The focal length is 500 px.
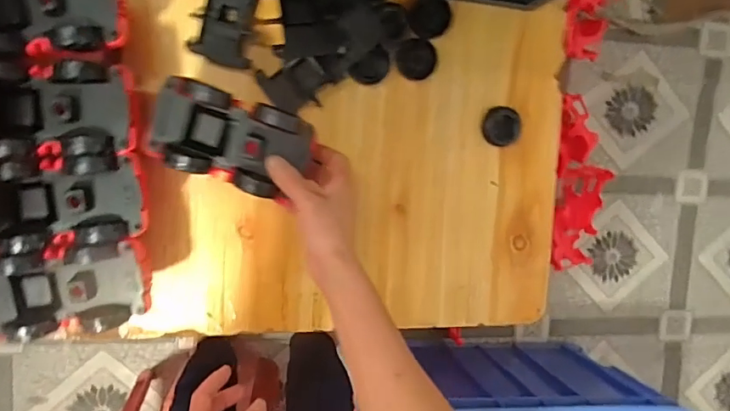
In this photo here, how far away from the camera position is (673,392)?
1.307 m

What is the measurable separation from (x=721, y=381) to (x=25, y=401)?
1.711 m

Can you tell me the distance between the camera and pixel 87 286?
0.474 m

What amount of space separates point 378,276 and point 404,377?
0.228m

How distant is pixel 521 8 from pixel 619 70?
2.454 feet

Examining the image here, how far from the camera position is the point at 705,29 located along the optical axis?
1195mm

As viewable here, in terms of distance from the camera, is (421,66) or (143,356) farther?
(143,356)

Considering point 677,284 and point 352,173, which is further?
point 677,284

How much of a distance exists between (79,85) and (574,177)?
1.044 meters

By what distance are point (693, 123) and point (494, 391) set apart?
0.833 m

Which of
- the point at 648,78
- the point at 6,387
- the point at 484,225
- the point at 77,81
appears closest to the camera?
the point at 77,81

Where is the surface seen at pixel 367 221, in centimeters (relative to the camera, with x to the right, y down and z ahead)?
(0.3, 1.9, 60.6)

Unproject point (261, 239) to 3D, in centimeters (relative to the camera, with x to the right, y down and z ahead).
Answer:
(-12.2, 4.0, 58.7)

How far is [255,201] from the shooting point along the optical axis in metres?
0.582

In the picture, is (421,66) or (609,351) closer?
(421,66)

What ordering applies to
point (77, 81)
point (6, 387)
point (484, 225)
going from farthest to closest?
point (6, 387)
point (484, 225)
point (77, 81)

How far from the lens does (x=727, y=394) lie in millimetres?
1341

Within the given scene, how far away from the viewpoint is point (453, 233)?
626 millimetres

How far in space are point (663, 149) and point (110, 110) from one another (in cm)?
126.3

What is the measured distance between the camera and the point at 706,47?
120.6cm

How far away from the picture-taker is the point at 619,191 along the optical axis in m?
1.275

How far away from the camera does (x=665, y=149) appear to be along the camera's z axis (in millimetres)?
1255

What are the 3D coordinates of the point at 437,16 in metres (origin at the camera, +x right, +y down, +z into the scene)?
(0.084, -0.219, 0.582)
